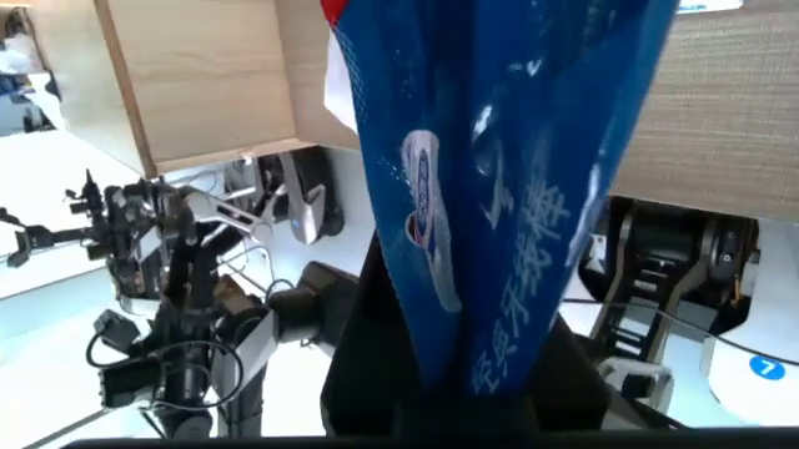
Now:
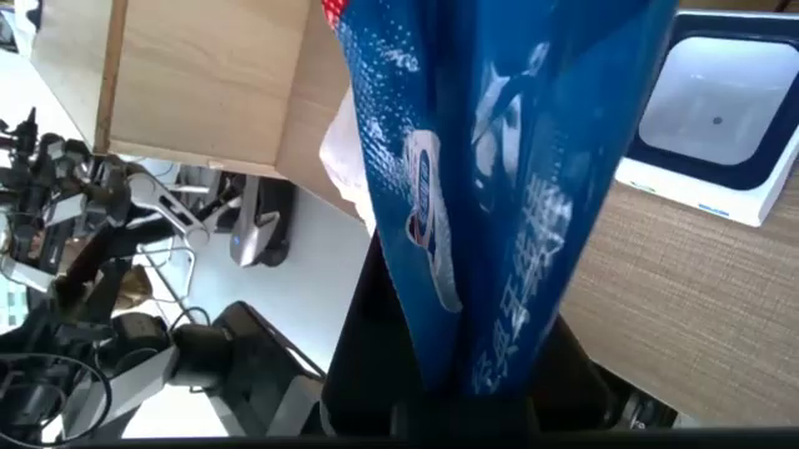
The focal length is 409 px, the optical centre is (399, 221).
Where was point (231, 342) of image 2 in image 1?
[316, 295]
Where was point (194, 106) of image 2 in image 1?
[208, 109]
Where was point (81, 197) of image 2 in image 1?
[155, 229]
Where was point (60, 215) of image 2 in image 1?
[146, 249]
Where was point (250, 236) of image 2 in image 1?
[305, 214]
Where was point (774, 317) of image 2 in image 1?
[778, 87]
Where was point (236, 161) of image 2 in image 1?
[263, 144]
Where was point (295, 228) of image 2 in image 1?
[342, 194]
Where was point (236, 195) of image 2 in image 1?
[279, 183]
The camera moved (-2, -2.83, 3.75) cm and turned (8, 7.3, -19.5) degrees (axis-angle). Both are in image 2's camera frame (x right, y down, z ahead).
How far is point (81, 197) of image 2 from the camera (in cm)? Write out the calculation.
In image 1: (155, 229)
Lens distortion: small
Corrected for the turn = (155, 229) rotated by (-8, -7.3, 19.5) degrees = (82, 190)
Parallax in y = 190 - 197 = -7 px, too small to triangulate
Depth by eye: about 124.4 cm
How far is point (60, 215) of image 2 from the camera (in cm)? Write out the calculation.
In image 1: (146, 249)
Lens distortion: small
Corrected for the turn = (146, 249) rotated by (-8, -7.3, 19.5) degrees = (63, 207)
Parallax in y = 207 - 215 = -8 px, too small to triangulate
Depth by eye: about 121.6 cm
